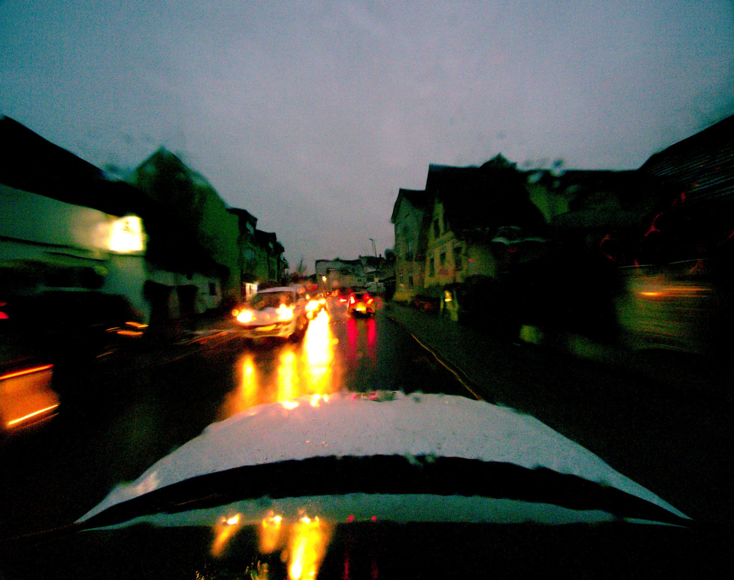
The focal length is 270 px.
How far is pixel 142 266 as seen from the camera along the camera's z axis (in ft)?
40.5

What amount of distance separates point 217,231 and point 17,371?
23202 millimetres

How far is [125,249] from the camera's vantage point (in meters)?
10.8

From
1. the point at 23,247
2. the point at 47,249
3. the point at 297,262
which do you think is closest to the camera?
the point at 23,247

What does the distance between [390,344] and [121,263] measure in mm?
11689

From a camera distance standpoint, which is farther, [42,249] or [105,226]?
[105,226]

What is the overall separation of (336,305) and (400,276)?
19.8m

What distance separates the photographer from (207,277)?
20.1 meters

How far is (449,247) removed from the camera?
54.2ft

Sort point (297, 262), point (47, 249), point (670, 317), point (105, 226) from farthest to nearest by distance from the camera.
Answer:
point (297, 262) > point (105, 226) > point (47, 249) > point (670, 317)

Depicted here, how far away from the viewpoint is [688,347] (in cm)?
300

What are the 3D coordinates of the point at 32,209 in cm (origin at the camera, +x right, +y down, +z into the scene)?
(-1022, -234, 827)

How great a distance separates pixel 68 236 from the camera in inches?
364

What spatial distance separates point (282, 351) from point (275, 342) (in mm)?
340

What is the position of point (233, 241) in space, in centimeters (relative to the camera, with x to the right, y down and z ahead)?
(-1176, -395, 2332)

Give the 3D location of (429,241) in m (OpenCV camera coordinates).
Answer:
(4.21, -3.40, 20.21)

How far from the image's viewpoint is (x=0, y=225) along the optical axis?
7.51 m

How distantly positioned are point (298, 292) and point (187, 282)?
11.0m

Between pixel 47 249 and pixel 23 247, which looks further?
pixel 47 249

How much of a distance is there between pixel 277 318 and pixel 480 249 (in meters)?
10.0

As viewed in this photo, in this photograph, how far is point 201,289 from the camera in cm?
1907

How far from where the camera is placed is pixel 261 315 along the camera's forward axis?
339 inches

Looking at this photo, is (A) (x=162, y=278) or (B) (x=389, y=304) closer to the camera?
(A) (x=162, y=278)
